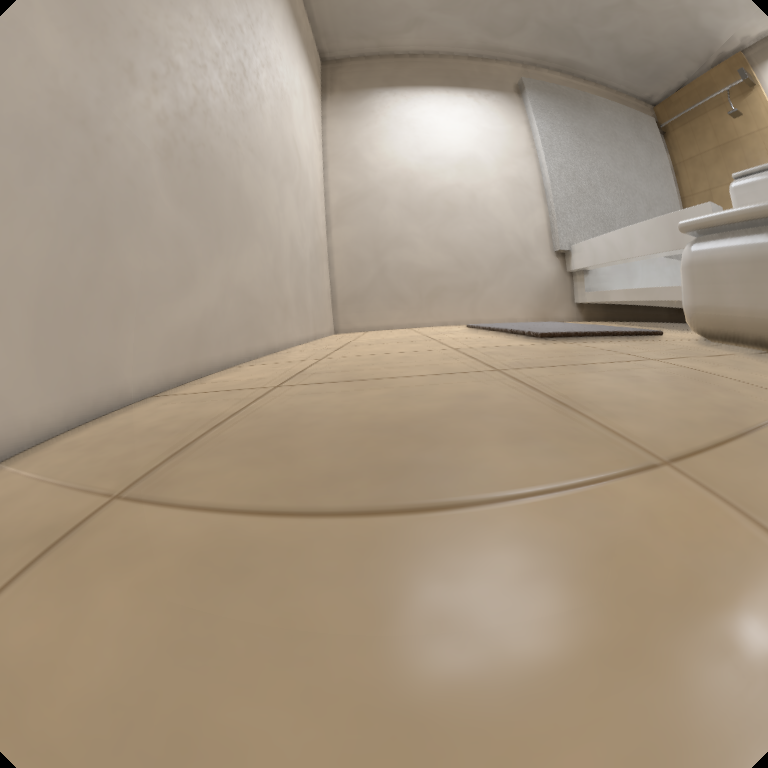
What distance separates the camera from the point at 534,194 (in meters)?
2.098

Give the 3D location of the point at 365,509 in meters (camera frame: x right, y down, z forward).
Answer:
(-0.008, 0.056, 0.136)

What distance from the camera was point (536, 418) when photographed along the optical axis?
0.751 feet

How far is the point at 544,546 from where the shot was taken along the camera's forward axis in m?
0.096

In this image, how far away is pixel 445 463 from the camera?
6.86 inches

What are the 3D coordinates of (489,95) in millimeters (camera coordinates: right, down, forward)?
(929, -2539, 1899)

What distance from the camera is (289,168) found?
49.82 inches

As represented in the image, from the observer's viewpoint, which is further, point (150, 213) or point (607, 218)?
point (607, 218)

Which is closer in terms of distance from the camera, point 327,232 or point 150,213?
point 150,213

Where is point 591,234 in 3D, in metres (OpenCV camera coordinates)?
(1.700, -1.225, 2.044)

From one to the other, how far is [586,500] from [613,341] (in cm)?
85.2

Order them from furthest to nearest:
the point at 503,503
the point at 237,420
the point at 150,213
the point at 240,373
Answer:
the point at 240,373, the point at 150,213, the point at 237,420, the point at 503,503

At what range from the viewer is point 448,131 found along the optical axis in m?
2.006

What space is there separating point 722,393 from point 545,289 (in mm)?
2373

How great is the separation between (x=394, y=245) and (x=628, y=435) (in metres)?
2.314

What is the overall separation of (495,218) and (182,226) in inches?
89.99

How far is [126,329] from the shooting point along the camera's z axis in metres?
0.396

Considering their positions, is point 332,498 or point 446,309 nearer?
point 332,498

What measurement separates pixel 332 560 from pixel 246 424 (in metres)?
0.205

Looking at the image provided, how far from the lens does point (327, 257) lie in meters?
2.230

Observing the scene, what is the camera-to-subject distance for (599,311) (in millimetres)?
2277

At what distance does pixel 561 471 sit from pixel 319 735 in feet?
0.508

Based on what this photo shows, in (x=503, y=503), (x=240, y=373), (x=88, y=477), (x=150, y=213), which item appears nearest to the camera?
(x=503, y=503)
